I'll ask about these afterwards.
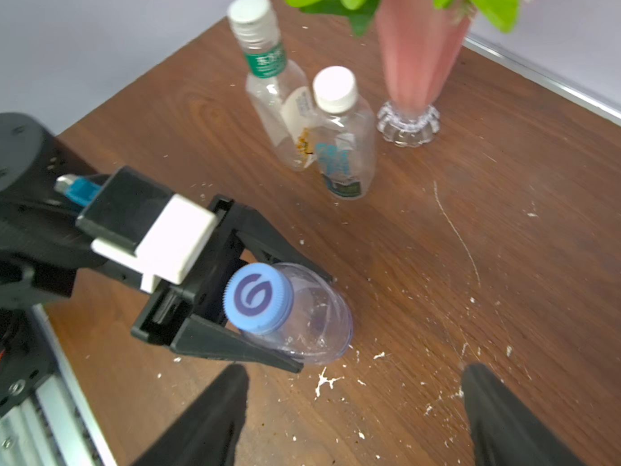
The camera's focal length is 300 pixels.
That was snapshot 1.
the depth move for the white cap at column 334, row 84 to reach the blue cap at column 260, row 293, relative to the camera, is closer
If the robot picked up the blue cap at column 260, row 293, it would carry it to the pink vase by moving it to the right in the frame.
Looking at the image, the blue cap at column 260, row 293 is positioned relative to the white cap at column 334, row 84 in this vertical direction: down.
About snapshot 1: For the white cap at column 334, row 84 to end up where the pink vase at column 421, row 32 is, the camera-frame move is 8 centimeters right, 4 centimeters up and 1 centimeter back.
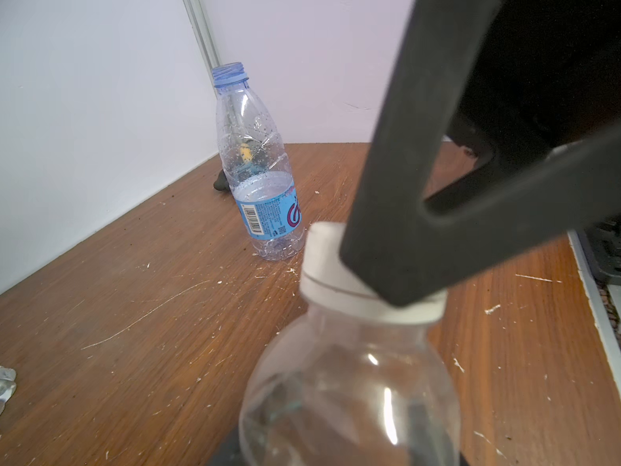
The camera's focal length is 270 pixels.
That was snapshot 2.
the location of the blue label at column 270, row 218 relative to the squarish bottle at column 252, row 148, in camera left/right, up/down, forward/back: 1 centimeter right, 6 centimeters down and 4 centimeters forward
